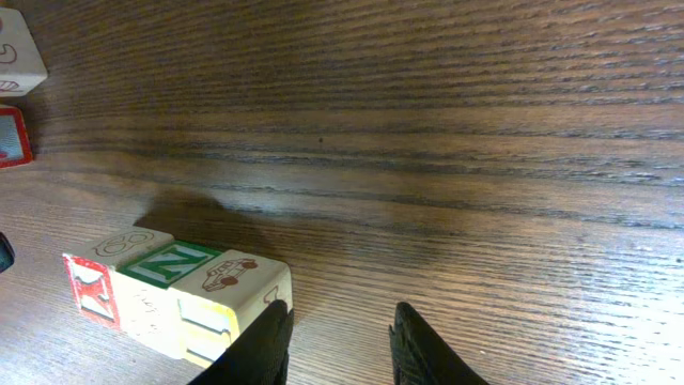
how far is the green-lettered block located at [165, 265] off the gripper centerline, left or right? Close to 6.6 cm left.
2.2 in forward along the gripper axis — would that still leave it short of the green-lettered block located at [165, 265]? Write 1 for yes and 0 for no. 0
